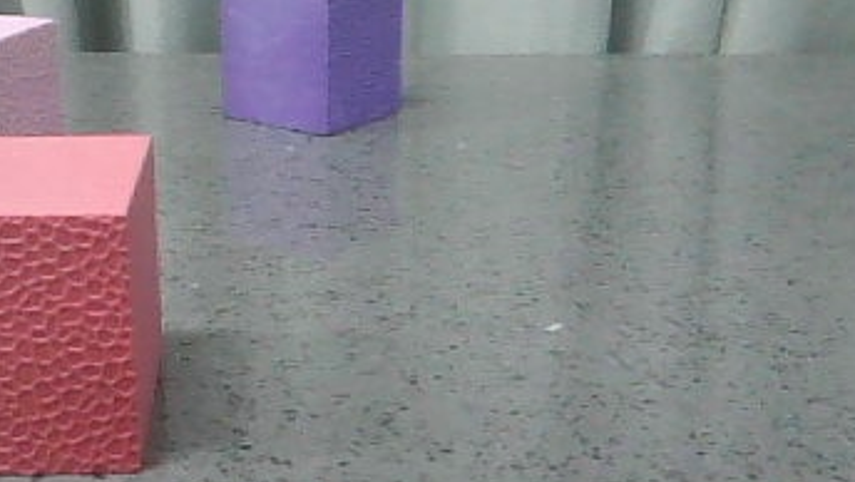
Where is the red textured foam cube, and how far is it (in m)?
(1, 296), 0.250 m
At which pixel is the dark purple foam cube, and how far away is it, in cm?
(319, 55), 51.8 cm
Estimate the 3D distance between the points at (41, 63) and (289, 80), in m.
0.123
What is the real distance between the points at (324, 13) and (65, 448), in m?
0.302
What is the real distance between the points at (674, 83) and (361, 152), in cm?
24.5
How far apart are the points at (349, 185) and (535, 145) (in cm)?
20.1
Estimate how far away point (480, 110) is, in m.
0.722
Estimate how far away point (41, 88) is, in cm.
44.7
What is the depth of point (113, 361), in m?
0.257
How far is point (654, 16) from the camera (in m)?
0.697
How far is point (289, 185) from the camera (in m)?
0.547
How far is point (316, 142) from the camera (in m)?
0.532
